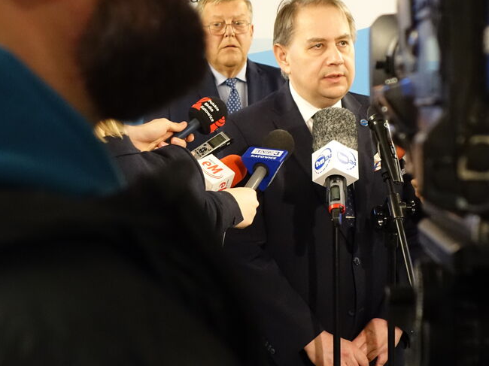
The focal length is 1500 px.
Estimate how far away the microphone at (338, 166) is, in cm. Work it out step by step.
Edge pixels: (335, 106), (337, 225)
Physical size parallel to the image plane ≈ 22.1 cm
Size in pixels = √((337 − 335)² + (225 − 106)²) = 119 px
Depth = focal length × physical size ÷ size in pixels = 1500 × 22.1 ÷ 119 = 278.6 cm
